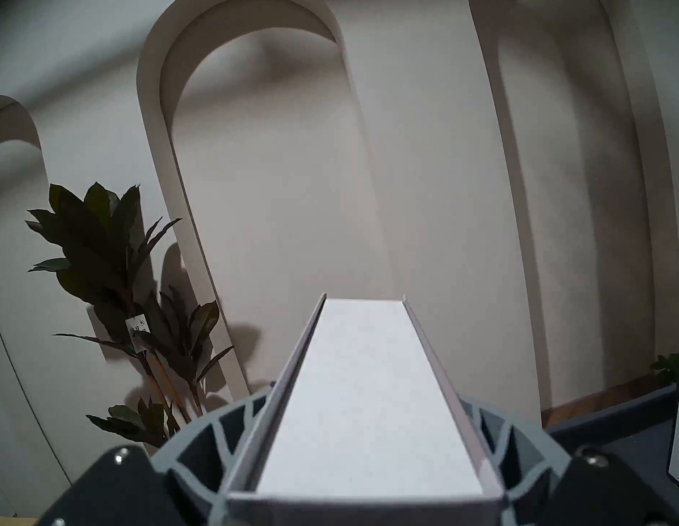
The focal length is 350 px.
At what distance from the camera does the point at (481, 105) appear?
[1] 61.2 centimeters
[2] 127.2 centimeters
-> [2] 127.2 centimeters
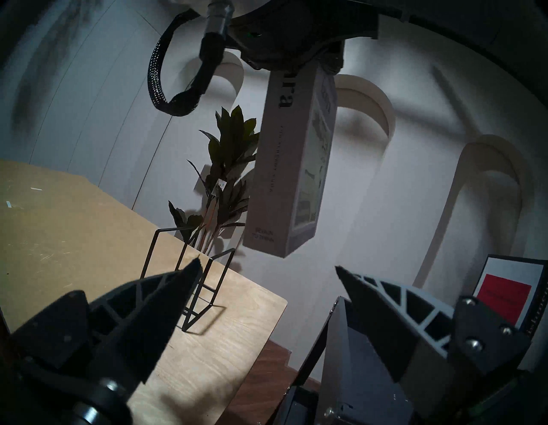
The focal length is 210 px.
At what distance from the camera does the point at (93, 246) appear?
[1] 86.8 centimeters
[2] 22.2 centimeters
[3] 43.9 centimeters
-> [3] 43.9 centimeters
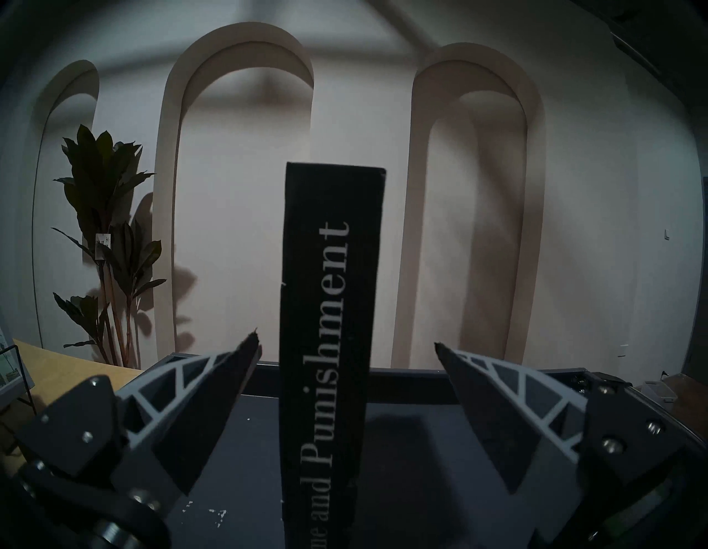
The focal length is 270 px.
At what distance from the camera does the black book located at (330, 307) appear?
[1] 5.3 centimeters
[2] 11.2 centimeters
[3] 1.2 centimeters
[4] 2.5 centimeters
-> [2] 11.2 centimeters
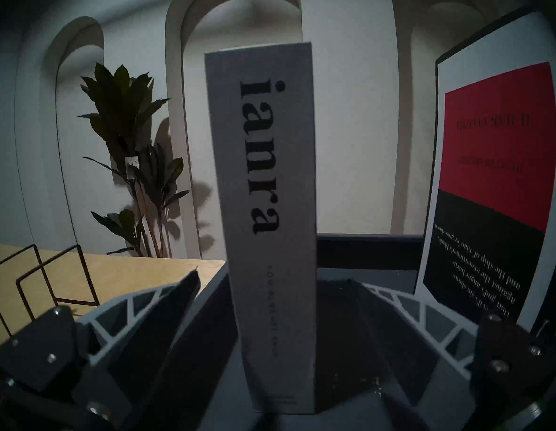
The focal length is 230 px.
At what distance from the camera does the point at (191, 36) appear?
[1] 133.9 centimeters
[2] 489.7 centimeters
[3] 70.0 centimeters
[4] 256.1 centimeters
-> [1] 133.9 centimeters
